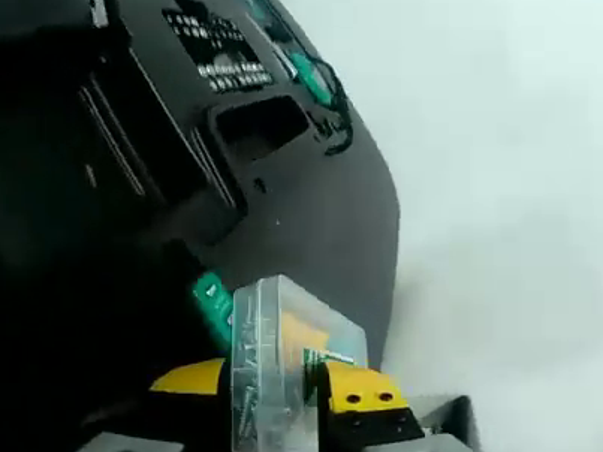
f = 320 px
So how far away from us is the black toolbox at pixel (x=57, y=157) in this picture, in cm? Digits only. 8.1
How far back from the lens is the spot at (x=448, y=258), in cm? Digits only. 63.7
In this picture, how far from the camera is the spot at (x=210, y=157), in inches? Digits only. 4.5
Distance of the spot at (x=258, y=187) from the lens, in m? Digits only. 0.129
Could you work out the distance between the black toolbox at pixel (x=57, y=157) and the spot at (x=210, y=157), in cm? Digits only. 5.8
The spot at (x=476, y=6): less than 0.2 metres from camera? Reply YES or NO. NO
